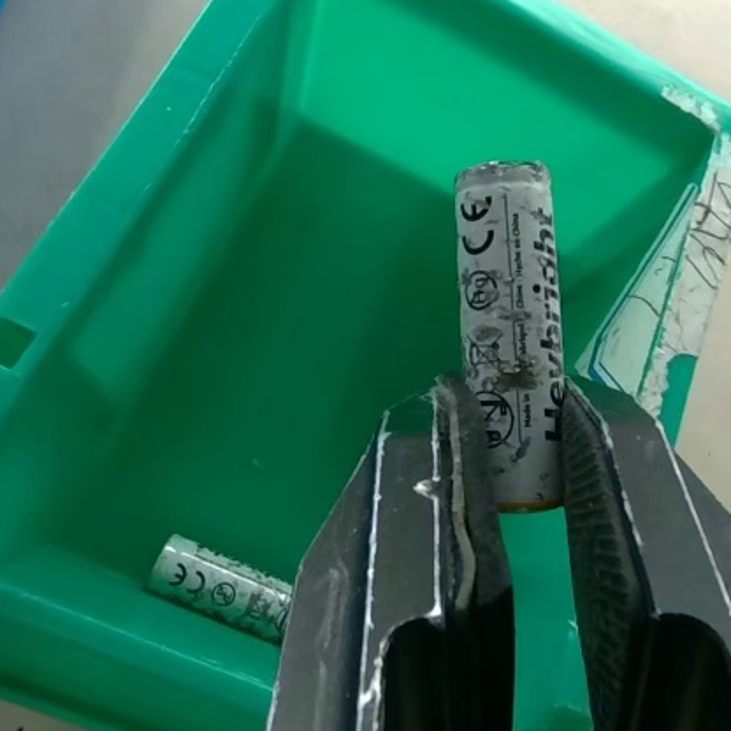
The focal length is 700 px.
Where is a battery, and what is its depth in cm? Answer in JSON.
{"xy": [506, 334], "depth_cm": 9.7}
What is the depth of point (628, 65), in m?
0.160
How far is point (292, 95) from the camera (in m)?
0.190
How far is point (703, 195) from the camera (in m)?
0.155
